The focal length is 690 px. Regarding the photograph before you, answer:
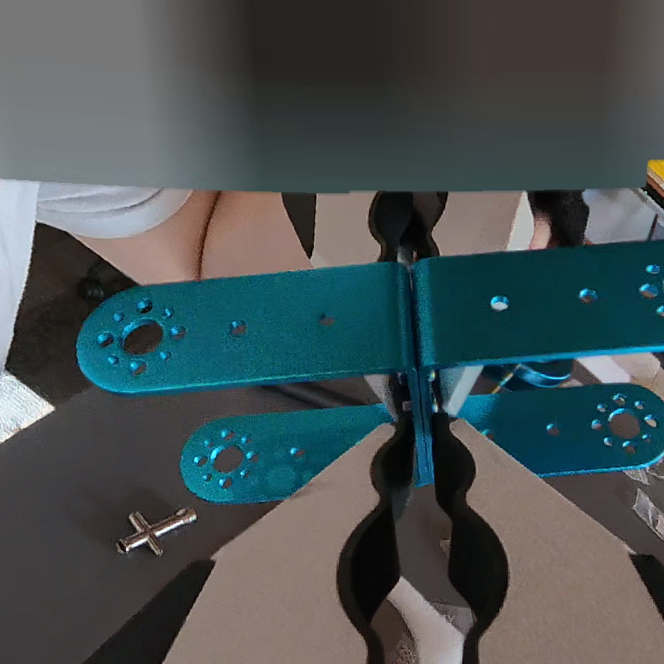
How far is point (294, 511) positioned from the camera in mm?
103

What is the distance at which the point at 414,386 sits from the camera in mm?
140

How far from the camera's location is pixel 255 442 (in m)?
0.17

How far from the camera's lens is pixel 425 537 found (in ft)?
1.56

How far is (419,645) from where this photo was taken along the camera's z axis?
1.292 feet

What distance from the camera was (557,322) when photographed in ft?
0.43
